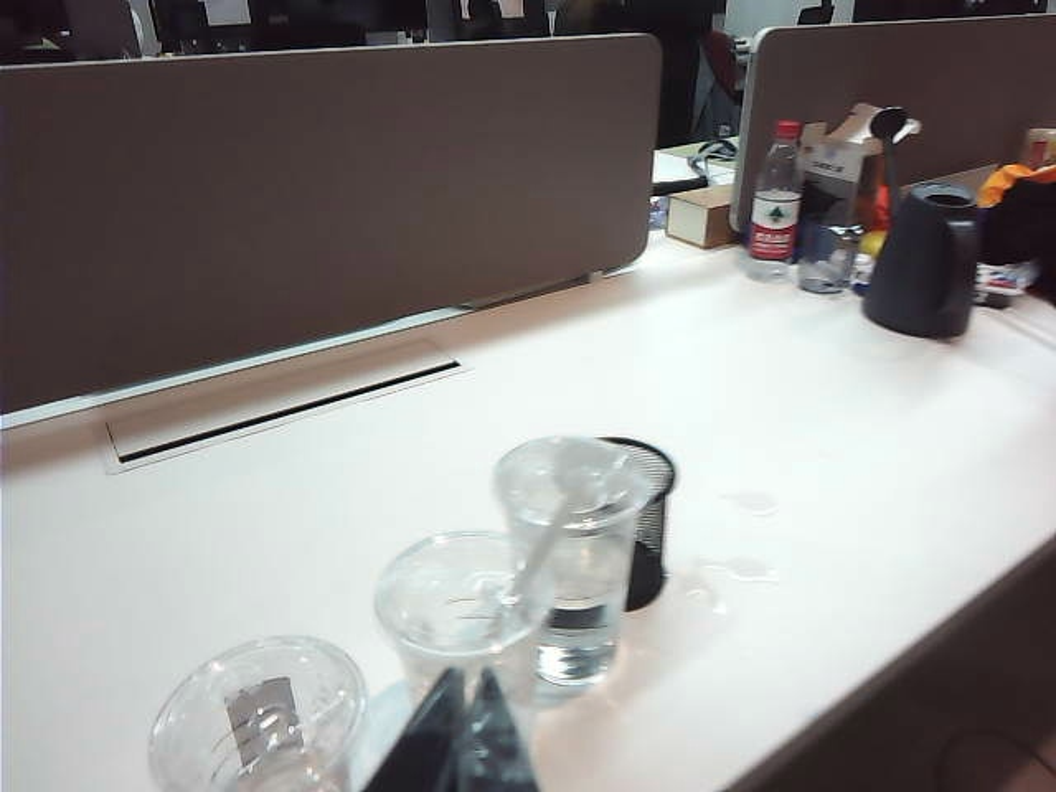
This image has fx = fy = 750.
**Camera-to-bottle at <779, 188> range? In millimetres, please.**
1136

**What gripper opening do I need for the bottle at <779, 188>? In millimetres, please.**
65

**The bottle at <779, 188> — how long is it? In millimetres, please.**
233

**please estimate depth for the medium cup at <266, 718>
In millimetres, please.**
359

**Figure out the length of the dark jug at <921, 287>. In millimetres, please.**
196

